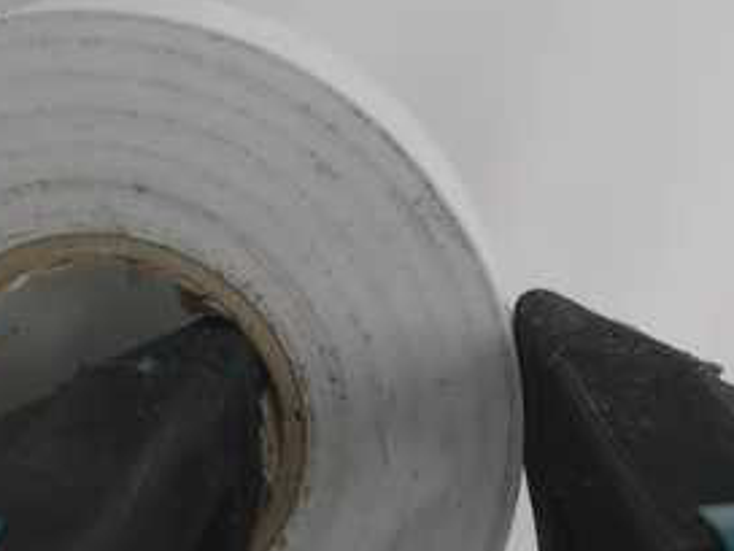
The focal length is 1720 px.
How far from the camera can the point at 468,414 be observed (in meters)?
0.141

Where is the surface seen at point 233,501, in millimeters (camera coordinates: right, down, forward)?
(-11, 19, 142)

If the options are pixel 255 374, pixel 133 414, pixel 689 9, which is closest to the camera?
pixel 133 414

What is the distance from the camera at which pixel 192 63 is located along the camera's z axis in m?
0.132

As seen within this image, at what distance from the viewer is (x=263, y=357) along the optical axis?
143 mm

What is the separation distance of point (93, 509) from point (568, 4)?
0.313 ft

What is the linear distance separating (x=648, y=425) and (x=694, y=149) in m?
0.066

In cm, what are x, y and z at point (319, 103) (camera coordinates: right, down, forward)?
(-0.4, -1.3, 13.2)

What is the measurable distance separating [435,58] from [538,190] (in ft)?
0.058

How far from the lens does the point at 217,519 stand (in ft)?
0.452

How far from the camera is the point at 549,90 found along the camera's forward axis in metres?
0.181

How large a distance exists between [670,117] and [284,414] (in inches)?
2.45

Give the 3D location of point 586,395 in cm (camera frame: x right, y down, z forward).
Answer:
(1.7, 0.9, 13.0)

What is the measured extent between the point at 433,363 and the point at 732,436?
0.095 ft

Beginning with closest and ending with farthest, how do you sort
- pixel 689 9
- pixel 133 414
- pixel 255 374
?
pixel 133 414 < pixel 255 374 < pixel 689 9

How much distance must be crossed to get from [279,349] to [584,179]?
54 millimetres

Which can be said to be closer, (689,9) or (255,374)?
(255,374)

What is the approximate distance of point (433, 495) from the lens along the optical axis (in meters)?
0.143

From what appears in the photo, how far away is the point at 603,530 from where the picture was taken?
12.1 cm

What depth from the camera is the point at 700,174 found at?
0.182 metres

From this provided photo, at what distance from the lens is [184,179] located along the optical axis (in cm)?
13.5

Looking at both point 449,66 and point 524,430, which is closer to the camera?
point 524,430
